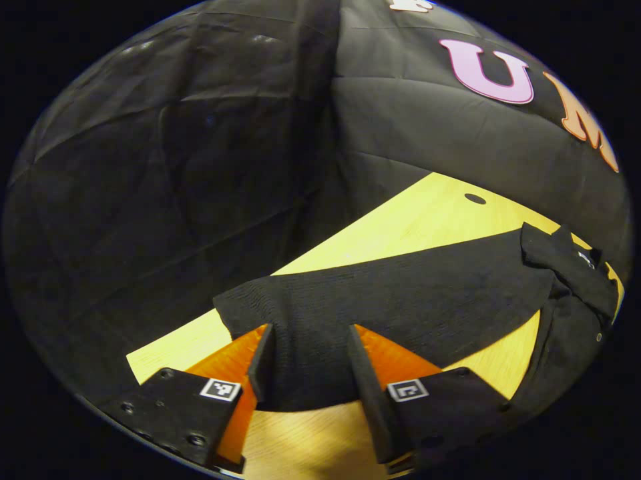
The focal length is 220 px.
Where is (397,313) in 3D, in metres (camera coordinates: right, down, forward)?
(0.063, 0.067, 0.155)

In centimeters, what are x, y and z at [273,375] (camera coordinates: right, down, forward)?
(-2.8, 9.5, 10.3)

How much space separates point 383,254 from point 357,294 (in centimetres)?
7.5

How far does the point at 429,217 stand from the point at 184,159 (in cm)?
48.7

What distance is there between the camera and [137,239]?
32.5cm

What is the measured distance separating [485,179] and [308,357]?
2.197 feet

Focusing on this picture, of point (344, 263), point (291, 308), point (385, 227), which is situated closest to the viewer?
point (291, 308)

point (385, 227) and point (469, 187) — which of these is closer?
point (385, 227)

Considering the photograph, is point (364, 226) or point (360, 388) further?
point (364, 226)

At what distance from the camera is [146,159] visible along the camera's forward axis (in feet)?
0.906

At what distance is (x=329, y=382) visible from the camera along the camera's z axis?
0.338 feet

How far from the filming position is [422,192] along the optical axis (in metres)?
0.398

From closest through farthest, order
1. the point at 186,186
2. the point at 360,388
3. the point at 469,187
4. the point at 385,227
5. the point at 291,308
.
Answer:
the point at 360,388
the point at 291,308
the point at 385,227
the point at 186,186
the point at 469,187

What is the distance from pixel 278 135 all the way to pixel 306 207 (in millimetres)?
310

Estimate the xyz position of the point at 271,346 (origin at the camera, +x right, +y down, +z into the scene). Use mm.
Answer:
(-30, 76, 115)

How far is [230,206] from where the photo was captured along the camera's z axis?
0.501 metres

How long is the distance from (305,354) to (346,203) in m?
0.824

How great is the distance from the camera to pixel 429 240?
0.255 meters

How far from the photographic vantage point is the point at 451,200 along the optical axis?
0.376m

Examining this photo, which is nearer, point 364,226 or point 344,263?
point 344,263

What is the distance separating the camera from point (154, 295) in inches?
15.63

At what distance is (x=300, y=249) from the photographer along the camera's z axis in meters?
0.816

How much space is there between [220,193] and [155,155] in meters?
0.201
